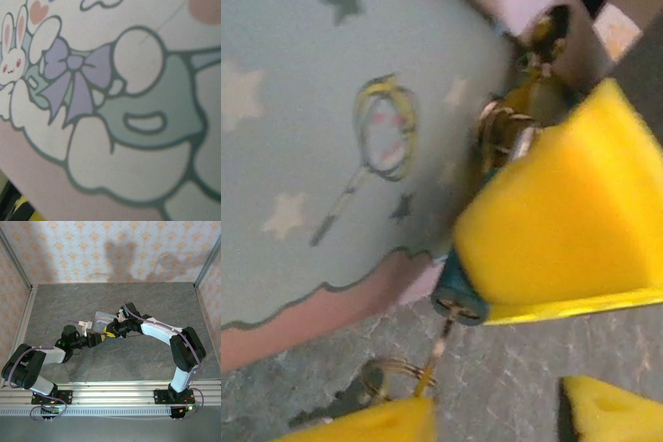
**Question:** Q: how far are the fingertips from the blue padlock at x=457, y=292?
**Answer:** approx. 25 millimetres

